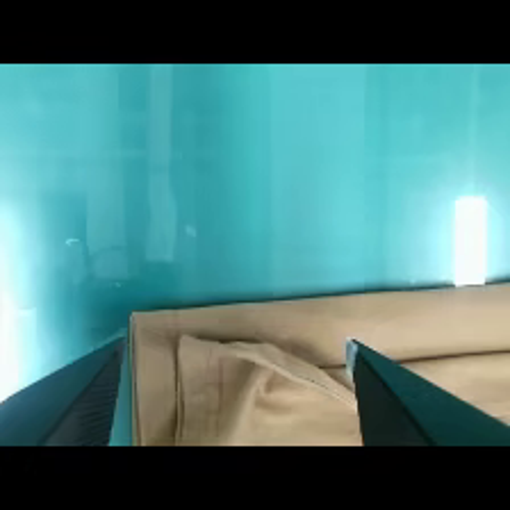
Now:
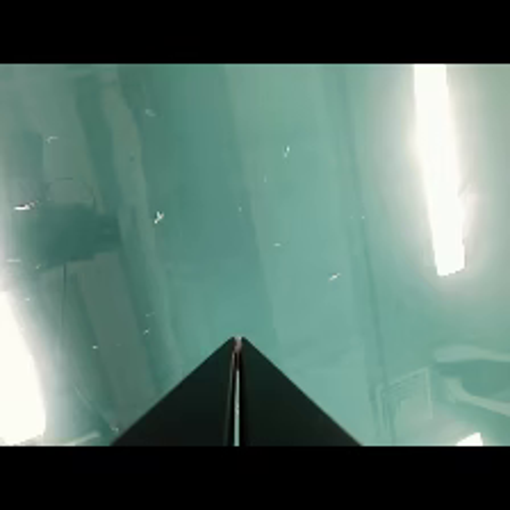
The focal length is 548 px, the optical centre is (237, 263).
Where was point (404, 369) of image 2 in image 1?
out of view
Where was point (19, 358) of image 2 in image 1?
out of view
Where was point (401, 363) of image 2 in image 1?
out of view
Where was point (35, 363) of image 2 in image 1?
out of view
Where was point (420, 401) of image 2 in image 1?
out of view
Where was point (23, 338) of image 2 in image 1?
out of view
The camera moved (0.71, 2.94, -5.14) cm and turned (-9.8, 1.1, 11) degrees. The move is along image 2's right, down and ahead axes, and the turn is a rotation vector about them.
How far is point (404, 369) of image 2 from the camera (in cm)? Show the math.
Match in image 1: out of view, so can't triangulate
Depth ≈ 42.8 cm
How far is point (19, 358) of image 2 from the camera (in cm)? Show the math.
Match in image 1: out of view, so can't triangulate
Depth ≈ 33.1 cm
